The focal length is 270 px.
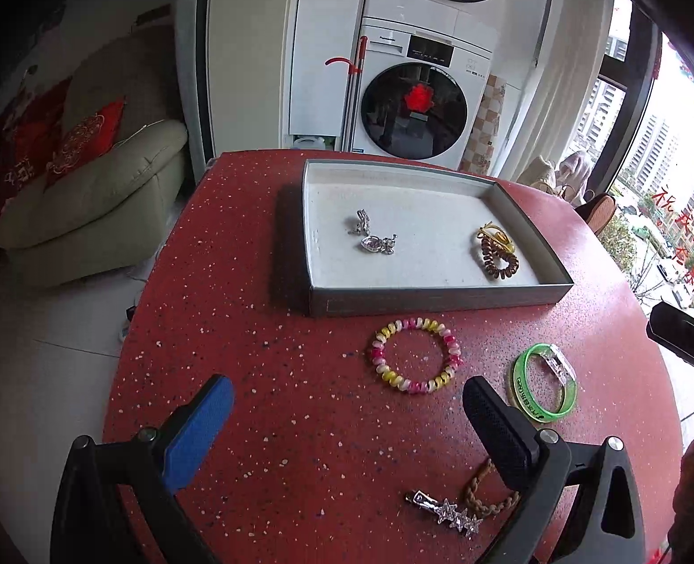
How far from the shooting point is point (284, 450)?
0.15m

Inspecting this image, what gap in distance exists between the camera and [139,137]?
605mm

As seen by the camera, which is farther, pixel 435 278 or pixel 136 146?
pixel 136 146

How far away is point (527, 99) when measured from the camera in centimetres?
104.5

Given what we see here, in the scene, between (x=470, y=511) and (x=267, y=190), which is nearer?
(x=470, y=511)

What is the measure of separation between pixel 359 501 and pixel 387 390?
0.08 meters

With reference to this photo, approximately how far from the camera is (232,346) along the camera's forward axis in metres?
0.19

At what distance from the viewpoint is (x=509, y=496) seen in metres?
0.13

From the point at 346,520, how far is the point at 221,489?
0.08m

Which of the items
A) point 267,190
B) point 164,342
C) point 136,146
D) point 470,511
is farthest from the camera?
point 136,146

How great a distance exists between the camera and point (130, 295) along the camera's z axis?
80.3cm

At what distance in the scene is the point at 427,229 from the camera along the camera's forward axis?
1.001 feet

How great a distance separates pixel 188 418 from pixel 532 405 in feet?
0.76

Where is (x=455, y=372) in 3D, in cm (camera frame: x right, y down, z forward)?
(8.6, 7.0, 19.5)

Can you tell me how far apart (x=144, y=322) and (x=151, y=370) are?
5.0 centimetres

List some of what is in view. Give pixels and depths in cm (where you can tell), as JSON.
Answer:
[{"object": "grey tray", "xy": [433, 295], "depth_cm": 20.9}, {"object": "green bangle", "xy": [543, 386]}, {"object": "star hair clip", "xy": [446, 511], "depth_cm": 11.9}, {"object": "sofa", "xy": [90, 202]}, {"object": "washing machine", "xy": [415, 104], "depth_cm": 101.9}, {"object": "pink-yellow bead bracelet", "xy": [415, 361]}]

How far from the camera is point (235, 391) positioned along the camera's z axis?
170 mm

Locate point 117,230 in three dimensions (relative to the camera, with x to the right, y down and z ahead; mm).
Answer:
(-741, -181, 647)
